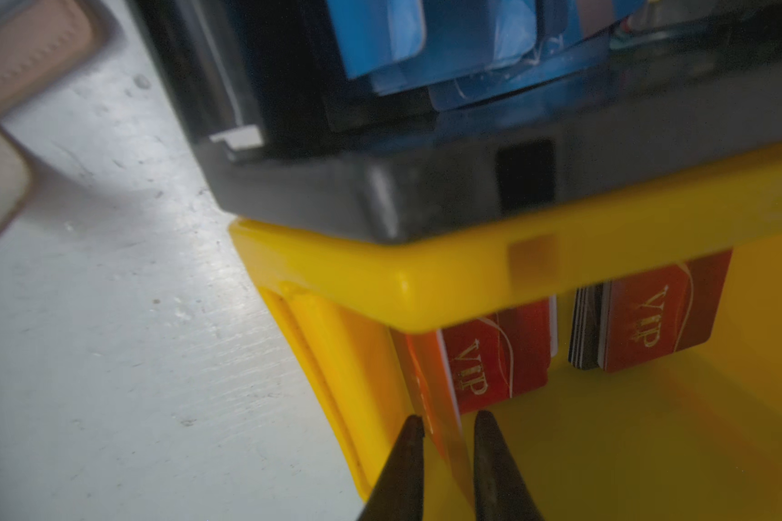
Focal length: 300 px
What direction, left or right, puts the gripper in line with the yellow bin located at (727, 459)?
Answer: Easy: right.
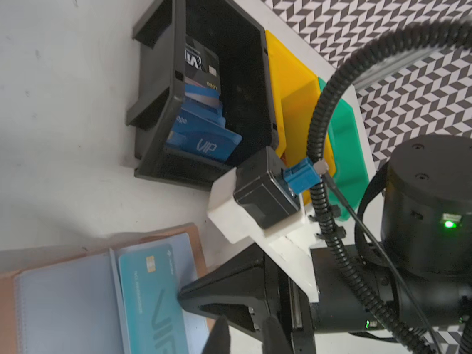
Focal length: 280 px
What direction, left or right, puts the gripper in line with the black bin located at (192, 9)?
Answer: Easy: left.
